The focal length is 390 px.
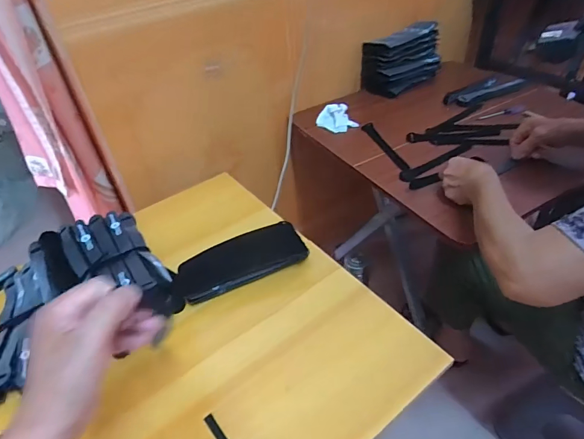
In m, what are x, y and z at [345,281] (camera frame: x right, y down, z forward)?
(0.084, 0.098, 0.621)

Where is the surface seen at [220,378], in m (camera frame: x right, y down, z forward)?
(-0.094, 0.208, 0.515)

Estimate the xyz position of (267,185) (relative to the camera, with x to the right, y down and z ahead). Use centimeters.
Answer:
(-6.5, -8.8, 102.2)

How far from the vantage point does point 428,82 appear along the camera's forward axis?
1050mm

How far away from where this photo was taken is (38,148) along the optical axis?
913 millimetres

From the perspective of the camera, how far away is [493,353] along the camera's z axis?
3.438ft

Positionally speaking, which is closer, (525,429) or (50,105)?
(50,105)

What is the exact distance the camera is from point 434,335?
101.2 centimetres

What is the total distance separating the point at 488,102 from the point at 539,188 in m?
0.245

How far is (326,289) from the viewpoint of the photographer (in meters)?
0.615

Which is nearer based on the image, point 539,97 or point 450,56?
point 539,97

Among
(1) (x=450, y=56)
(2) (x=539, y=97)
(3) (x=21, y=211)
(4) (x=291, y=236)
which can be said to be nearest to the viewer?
(4) (x=291, y=236)

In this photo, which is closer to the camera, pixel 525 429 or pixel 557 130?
pixel 557 130

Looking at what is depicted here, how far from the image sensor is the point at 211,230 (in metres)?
0.738

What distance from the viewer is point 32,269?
0.605 metres

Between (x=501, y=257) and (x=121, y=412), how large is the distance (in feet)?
1.625

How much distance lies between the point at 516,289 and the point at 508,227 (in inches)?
3.36

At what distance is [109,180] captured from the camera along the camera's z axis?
0.946 m

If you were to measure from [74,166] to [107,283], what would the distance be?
2.167ft

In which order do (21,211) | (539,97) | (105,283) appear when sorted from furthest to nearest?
(21,211) > (539,97) > (105,283)

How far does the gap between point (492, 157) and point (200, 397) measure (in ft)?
2.255

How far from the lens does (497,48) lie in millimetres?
1160

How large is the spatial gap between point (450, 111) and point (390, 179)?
315mm
